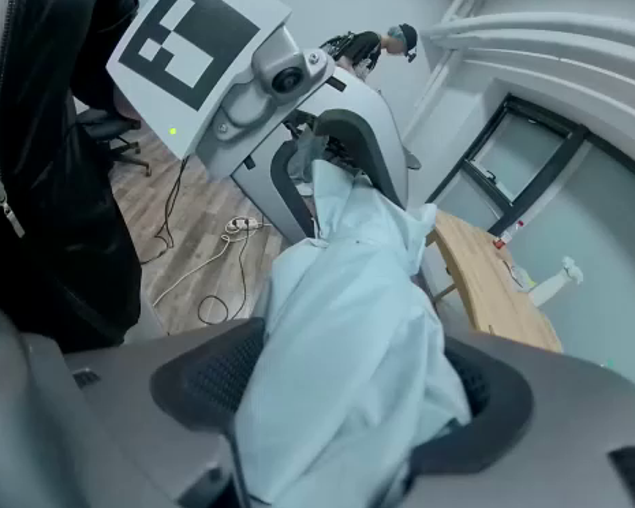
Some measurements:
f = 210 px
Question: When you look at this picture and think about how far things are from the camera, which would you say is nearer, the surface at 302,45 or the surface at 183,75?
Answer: the surface at 183,75

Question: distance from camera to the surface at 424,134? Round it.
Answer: 187 centimeters

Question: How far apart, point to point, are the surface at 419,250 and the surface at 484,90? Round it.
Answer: 218 centimeters

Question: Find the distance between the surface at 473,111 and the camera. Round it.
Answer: 124 centimeters

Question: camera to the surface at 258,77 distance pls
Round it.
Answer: 9 centimeters

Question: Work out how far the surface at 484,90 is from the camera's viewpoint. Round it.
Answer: 108 centimeters

